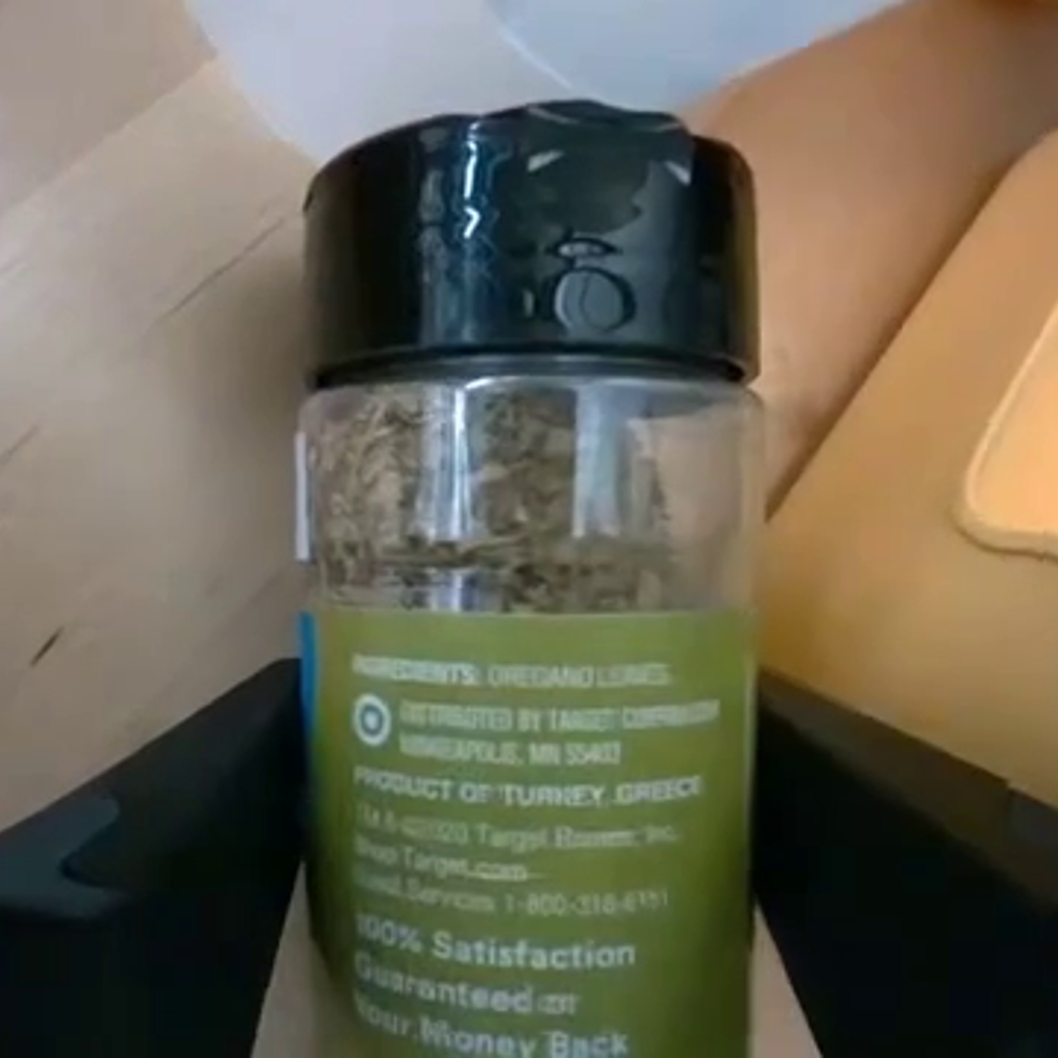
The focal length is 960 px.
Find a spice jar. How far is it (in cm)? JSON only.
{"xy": [533, 424], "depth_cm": 7.6}
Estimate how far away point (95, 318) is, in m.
0.098
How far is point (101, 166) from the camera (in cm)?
9.8
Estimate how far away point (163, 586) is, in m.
0.101
